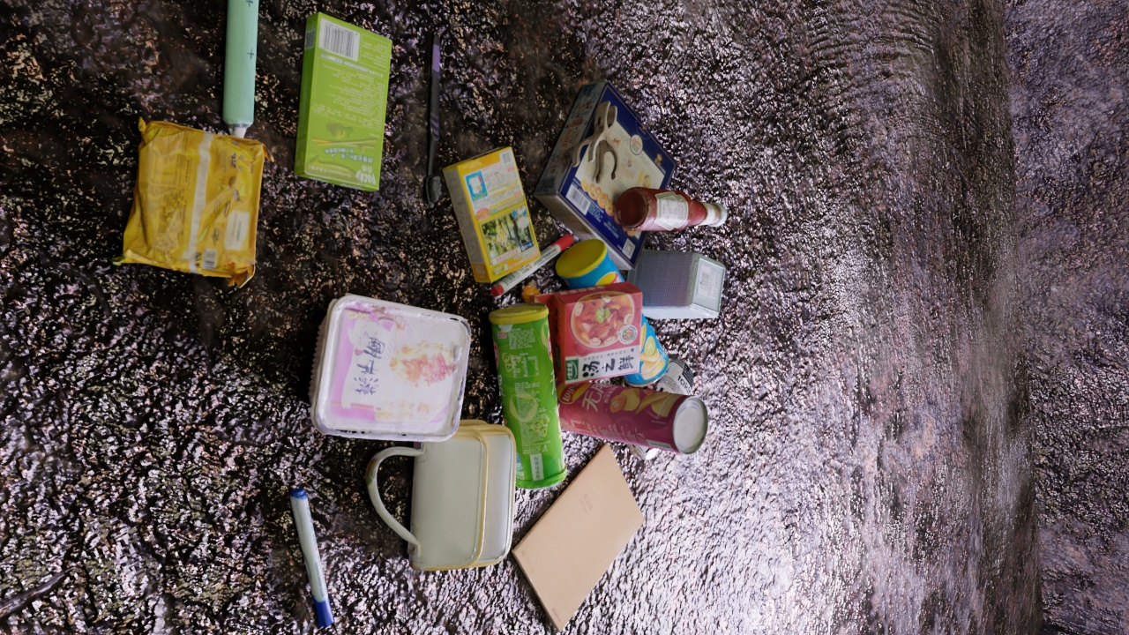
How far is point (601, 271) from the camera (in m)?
1.040
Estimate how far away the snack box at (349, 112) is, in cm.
80.1
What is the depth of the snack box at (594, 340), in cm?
100.3
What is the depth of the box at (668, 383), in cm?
117.4
